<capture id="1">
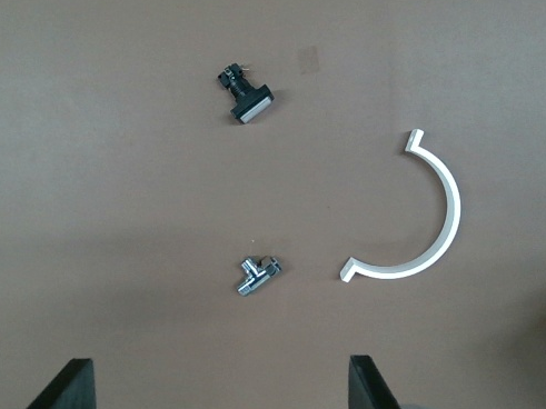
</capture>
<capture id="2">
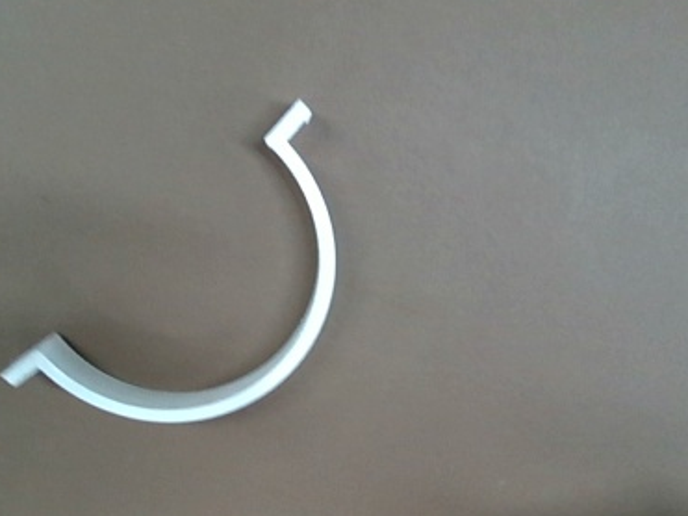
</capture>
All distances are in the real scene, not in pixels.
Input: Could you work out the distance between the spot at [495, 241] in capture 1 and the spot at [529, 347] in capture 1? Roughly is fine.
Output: 14 centimeters
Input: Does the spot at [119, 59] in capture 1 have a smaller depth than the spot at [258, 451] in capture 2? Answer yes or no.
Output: no
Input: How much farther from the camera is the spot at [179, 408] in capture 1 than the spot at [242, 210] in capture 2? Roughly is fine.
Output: 20 centimeters
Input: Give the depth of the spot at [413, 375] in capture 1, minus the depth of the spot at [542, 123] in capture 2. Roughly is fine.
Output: 18 centimeters
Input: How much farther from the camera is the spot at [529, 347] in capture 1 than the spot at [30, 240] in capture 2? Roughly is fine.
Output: 18 centimeters
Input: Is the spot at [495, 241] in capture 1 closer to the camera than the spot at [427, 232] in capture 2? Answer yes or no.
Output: no
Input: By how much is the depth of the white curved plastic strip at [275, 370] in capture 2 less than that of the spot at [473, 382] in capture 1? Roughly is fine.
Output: 19 centimeters
